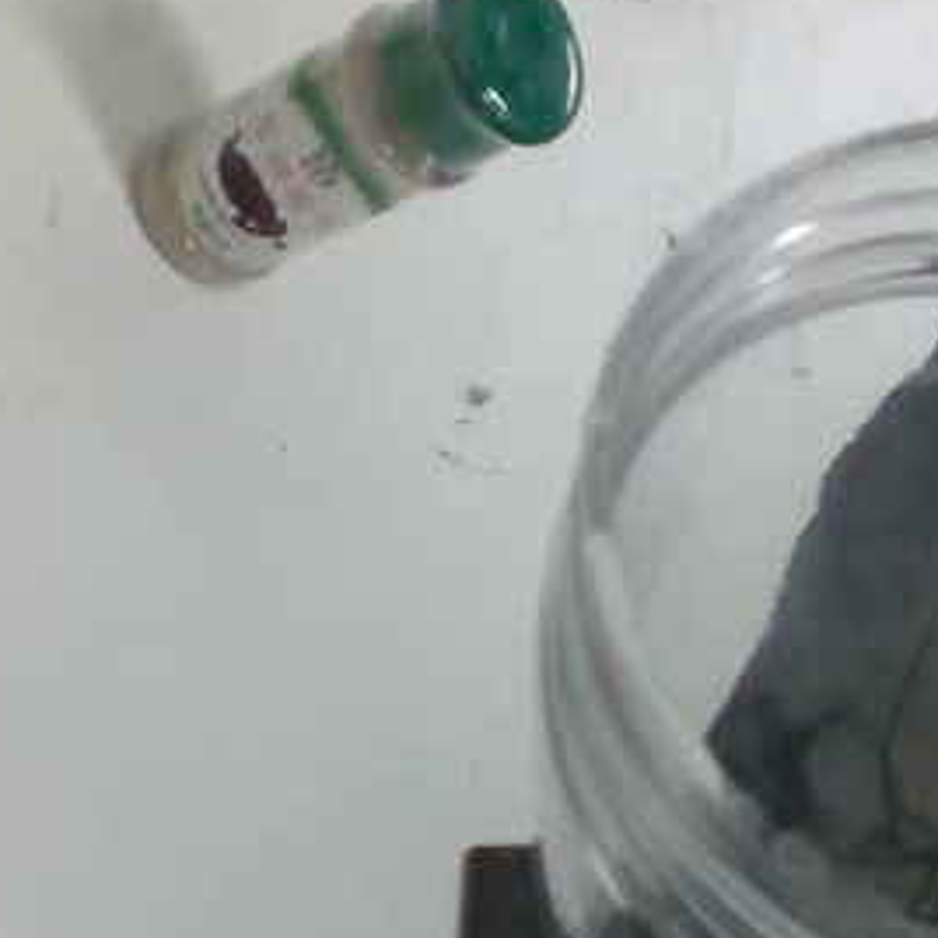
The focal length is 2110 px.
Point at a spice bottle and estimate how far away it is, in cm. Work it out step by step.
Pixel: (453, 75)
Endpoints: (319, 49), (396, 202)
Apparent span = sqrt((396 - 319)^2 + (202 - 49)^2) = 171 px
Real span: about 3.3 cm
Distance = focal length * real span / apparent span = 2110 * 3.3 / 171 = 40.7 cm
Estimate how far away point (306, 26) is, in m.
0.510
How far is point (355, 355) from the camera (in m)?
0.503
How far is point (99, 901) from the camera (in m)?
0.429
